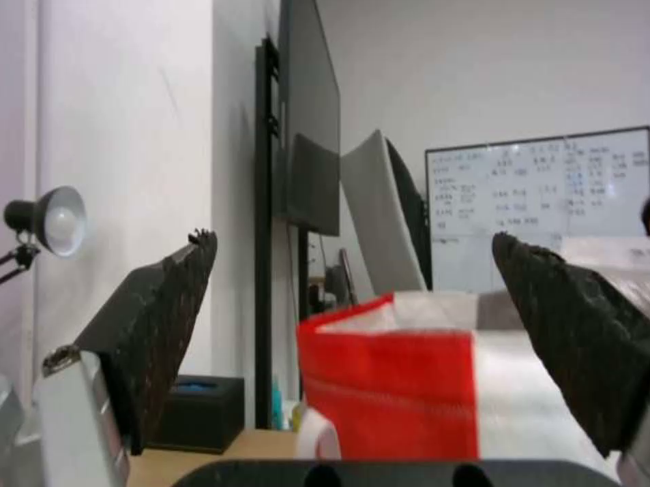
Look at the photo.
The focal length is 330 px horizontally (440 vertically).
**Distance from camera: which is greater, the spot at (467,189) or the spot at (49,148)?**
the spot at (467,189)

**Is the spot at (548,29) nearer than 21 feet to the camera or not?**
yes

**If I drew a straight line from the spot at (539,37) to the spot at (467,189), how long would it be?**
approx. 3.6 feet

